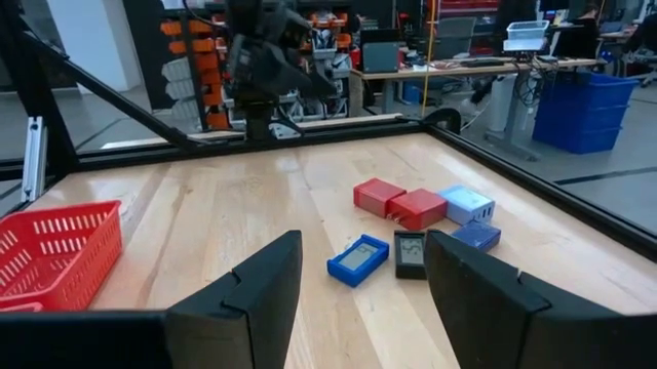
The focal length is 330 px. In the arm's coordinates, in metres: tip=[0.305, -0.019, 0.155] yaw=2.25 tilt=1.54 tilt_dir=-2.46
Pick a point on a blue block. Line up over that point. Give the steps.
Blue block: at (352, 265)
Where the gripper would land: below the picture
Gap right in the picture ~ 0.002 m
Gap up in the picture ~ 0.176 m
Picture right, in the arm's axes = (cos(yaw), sin(yaw)) = (cos(2.25), sin(2.25)) = (-0.628, 0.778)
Picture up, in the arm's axes = (-sin(yaw), cos(yaw)) = (-0.778, -0.628)
Move = gap right * picture right + gap up * picture up = 0.002 * (-0.628, 0.778) + 0.176 * (-0.778, -0.628) = (-0.138, -0.109) m
New position = tip + move = (0.305, -0.019) + (-0.138, -0.109) = (0.167, -0.128) m
Distance to move = sqrt((-0.138)**2 + (-0.109)**2) = 0.176 m
Already lined up (within 0.02 m)? 0.176 >= 0.02, so no
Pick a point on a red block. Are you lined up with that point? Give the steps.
Red block: at (375, 193)
Where the gripper would land: below the picture
Gap right in the picture ~ 0.040 m
Gap up in the picture ~ 0.302 m
Picture right, in the arm's axes = (cos(yaw), sin(yaw)) = (cos(2.25), sin(2.25)) = (-0.628, 0.778)
Picture up, in the arm's axes = (-sin(yaw), cos(yaw)) = (-0.778, -0.628)
Move = gap right * picture right + gap up * picture up = 0.040 * (-0.628, 0.778) + 0.302 * (-0.778, -0.628) = (-0.260, -0.159) m
New position = tip + move = (0.305, -0.019) + (-0.260, -0.159) = (0.045, -0.178) m
Distance to move = sqrt((-0.260)**2 + (-0.159)**2) = 0.305 m
Lined up (within 0.02 m)? 0.305 >= 0.02, so no
